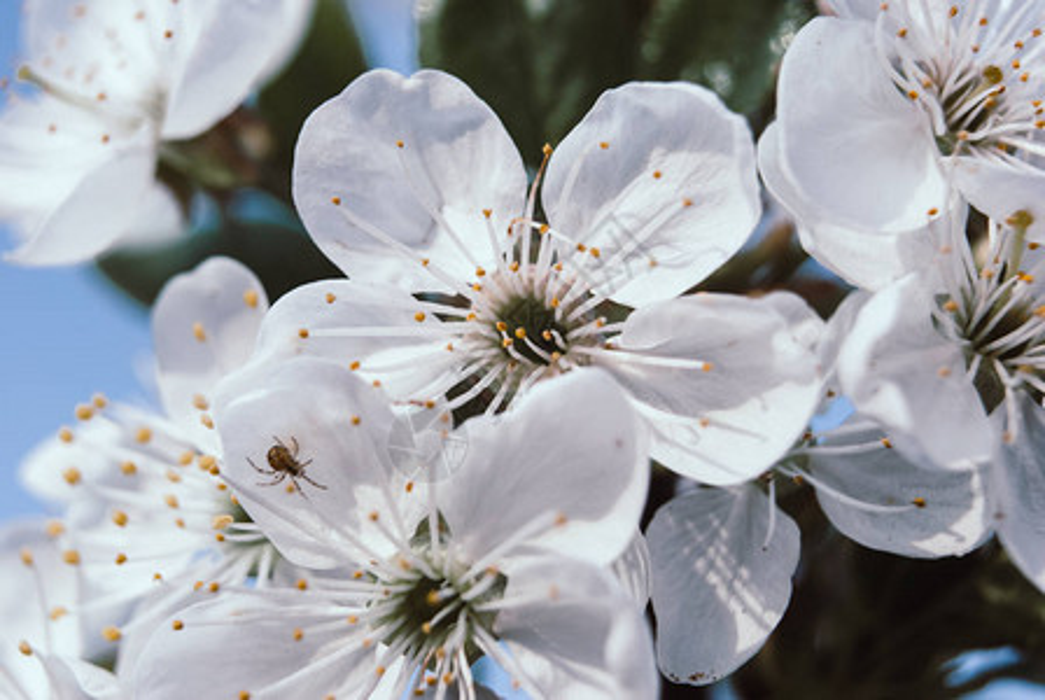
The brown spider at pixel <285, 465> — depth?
0.100 m.
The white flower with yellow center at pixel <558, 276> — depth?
0.106 m.
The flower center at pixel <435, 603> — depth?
0.102 m.
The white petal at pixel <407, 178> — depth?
0.107 m.
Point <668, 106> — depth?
0.101 m.
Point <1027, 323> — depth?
0.104 m.
